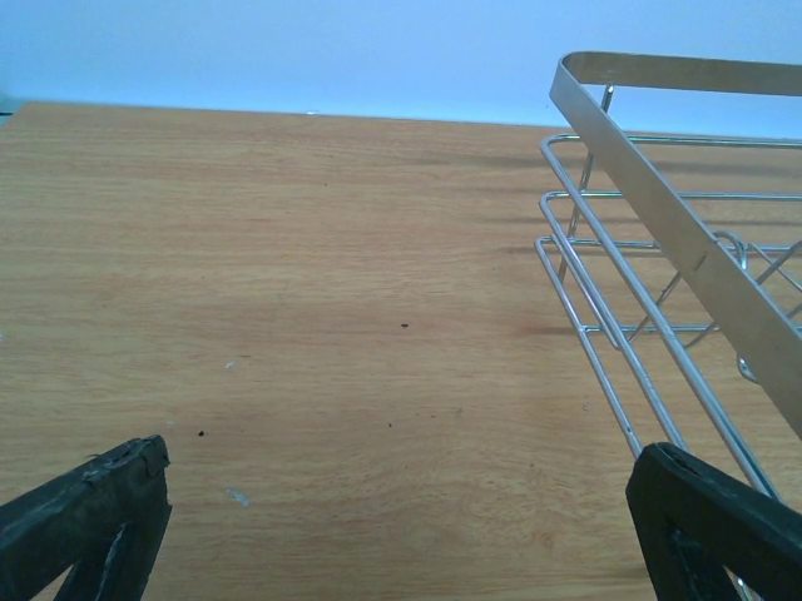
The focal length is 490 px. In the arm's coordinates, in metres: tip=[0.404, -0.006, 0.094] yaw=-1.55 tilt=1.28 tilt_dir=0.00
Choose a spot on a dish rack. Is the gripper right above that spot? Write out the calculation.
Dish rack: pixel (728, 269)
Where the gripper would land: below the image
Error right in the image ≈ 0.072 m
Error up in the image ≈ 0.039 m
Image right, in the arm's axes = (cos(yaw), sin(yaw)) = (cos(-1.55), sin(-1.55)) = (0.021, -1.000)
Image up, in the arm's axes = (-sin(yaw), cos(yaw)) = (1.000, 0.021)
Move = error right * image right + error up * image up = 0.072 * (0.021, -1.000) + 0.039 * (1.000, 0.021) = (0.041, -0.071) m
Goal = tip + move = (0.404, -0.006) + (0.041, -0.071) = (0.445, -0.077) m
Length of the move = sqrt(0.041^2 + (-0.071)^2) = 0.082 m
Lined up (within 0.02 m)? 0.082 >= 0.02, so no
